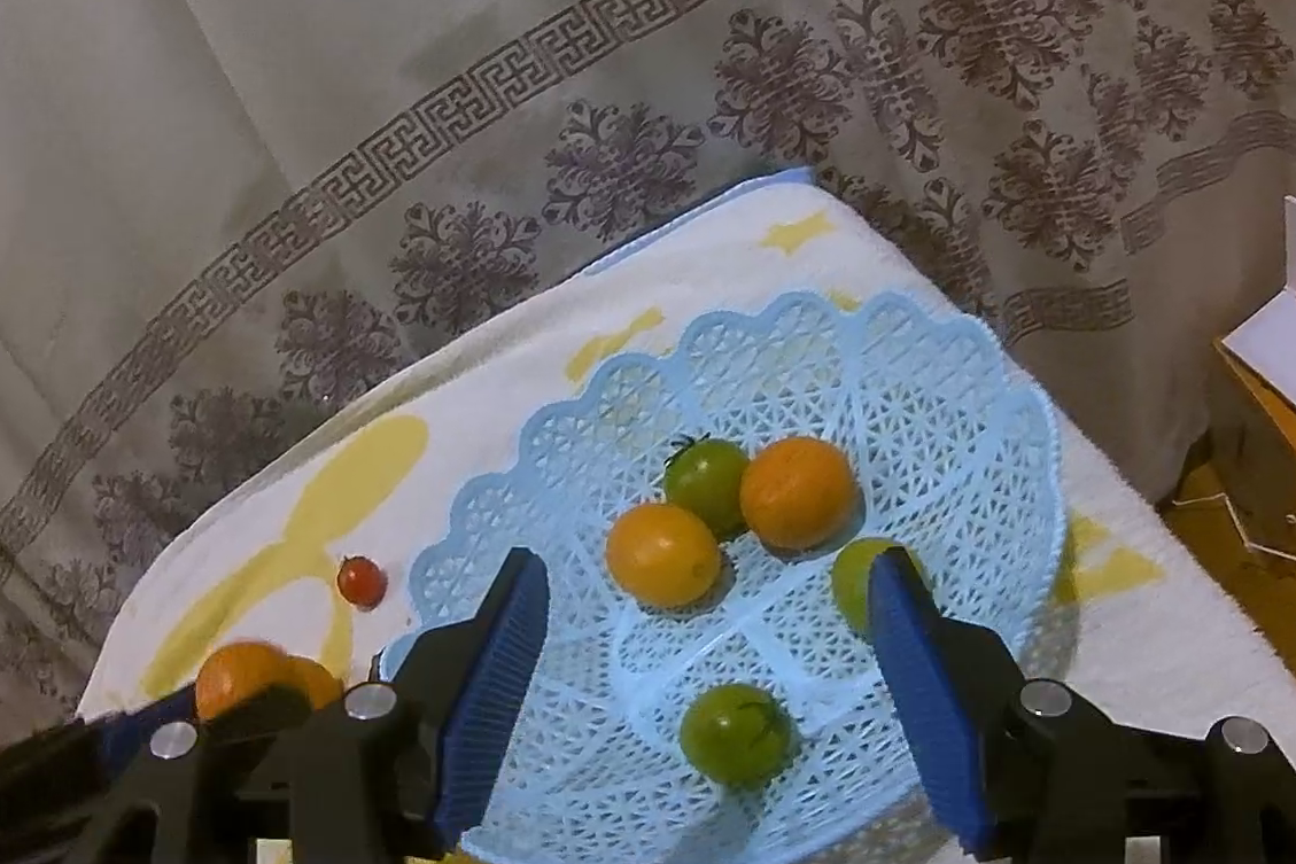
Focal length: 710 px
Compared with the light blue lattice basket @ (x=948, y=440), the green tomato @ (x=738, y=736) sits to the left in the photo.
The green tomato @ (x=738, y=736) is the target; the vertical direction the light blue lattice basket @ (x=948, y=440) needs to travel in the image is down.
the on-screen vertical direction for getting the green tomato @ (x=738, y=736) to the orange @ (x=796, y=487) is up
